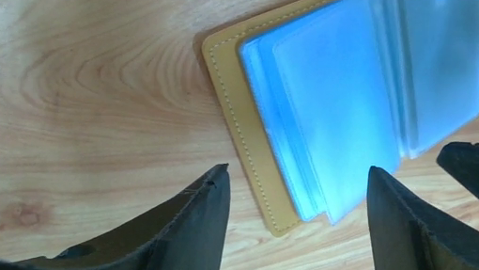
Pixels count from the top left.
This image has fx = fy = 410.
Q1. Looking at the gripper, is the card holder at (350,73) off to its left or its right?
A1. right

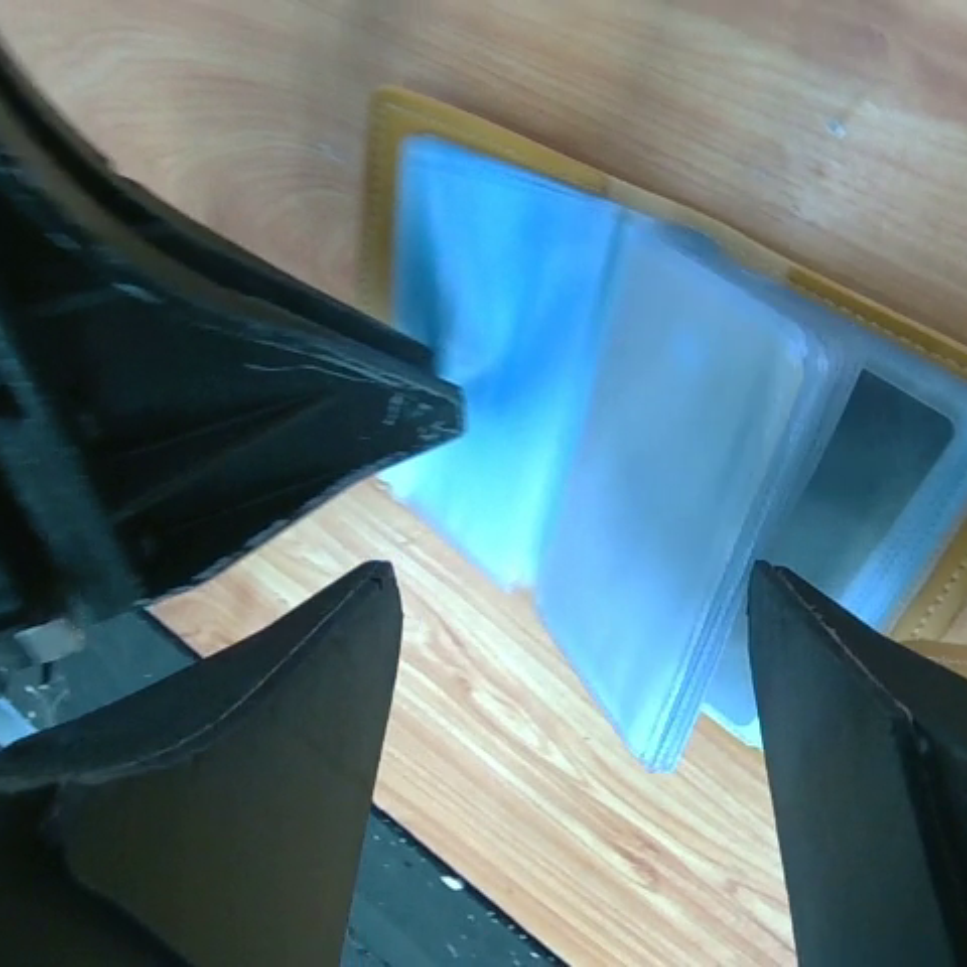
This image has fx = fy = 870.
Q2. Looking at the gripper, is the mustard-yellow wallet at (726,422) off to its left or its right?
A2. right

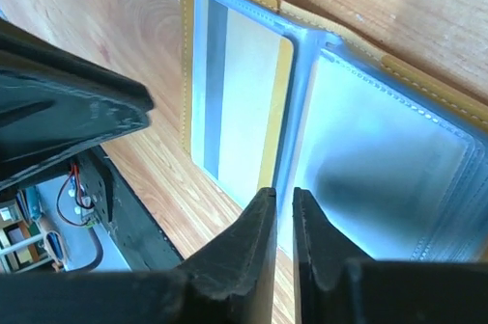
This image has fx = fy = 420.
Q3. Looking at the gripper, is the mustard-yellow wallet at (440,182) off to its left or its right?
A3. right

